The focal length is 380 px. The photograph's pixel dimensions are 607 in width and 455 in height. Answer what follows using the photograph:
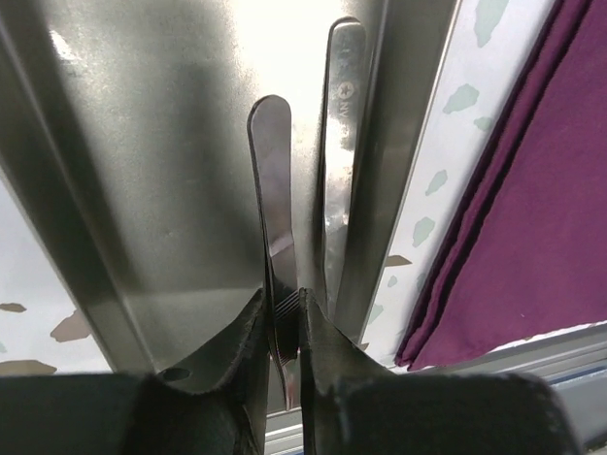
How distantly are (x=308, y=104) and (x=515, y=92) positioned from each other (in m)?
0.07

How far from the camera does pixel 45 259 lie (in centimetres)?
12.0

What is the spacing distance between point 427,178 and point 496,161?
0.03 meters

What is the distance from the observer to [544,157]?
144 millimetres

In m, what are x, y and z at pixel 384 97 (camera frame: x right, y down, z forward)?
(0.023, -0.037, 0.106)

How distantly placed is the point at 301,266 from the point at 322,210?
0.099 feet

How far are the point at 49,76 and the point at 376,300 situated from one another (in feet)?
0.51

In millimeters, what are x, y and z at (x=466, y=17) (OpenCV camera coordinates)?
(45, -58, 103)

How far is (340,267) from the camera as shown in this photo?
0.498 feet

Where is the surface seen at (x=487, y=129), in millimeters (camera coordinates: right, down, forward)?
(65, -35, 132)

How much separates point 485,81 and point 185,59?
9.0 centimetres

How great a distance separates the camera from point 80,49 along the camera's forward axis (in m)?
0.09

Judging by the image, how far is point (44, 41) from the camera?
0.269 feet

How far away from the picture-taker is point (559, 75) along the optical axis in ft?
0.39

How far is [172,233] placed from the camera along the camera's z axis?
0.13m

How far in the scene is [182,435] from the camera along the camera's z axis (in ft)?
0.14

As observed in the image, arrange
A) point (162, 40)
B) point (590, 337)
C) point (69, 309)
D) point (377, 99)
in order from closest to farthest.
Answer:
point (162, 40) < point (377, 99) < point (69, 309) < point (590, 337)

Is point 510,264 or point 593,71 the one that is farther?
point 510,264

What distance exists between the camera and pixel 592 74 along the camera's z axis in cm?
12.3

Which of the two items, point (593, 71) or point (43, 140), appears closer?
point (43, 140)

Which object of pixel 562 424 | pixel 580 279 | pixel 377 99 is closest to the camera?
pixel 562 424

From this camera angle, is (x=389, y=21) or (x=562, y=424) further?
(x=389, y=21)

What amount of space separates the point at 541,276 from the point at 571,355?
0.20 metres
